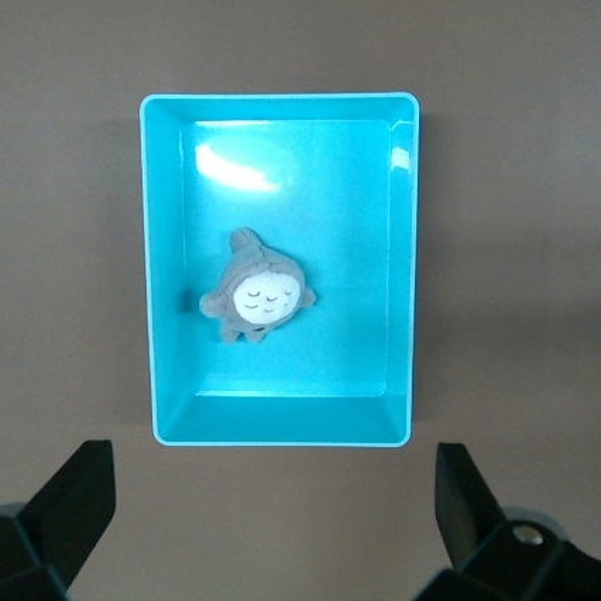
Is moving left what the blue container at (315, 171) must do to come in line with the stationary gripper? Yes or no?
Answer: Yes.
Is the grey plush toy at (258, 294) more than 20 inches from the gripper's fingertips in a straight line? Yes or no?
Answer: No.
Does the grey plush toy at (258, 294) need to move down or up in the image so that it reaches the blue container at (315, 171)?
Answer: Up.
